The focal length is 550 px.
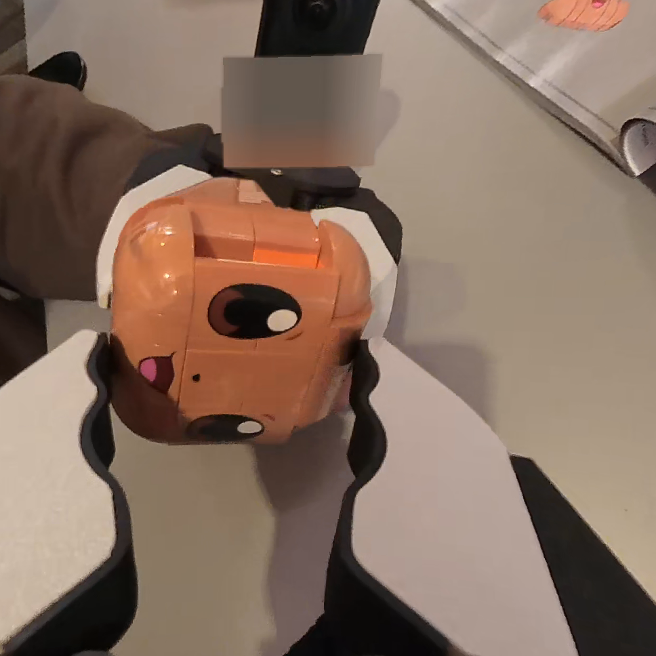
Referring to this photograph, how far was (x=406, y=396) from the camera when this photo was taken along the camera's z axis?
108 millimetres

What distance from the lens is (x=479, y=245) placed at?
32.0 cm

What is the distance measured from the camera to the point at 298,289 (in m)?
0.120

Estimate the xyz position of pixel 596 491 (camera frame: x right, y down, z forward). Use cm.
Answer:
(11.9, 7.7, 26.9)

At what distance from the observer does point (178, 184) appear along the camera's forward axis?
20.4cm

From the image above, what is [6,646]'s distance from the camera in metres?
0.053

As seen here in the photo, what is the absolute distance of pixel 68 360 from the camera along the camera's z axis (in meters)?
0.104

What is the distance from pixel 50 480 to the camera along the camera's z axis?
76 mm

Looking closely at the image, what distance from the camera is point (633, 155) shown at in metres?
0.299

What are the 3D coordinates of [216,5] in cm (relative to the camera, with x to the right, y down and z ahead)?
(-9.1, -24.5, 43.3)

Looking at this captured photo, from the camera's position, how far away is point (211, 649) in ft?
0.957

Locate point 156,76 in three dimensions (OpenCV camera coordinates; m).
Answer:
(-0.139, -0.197, 0.432)
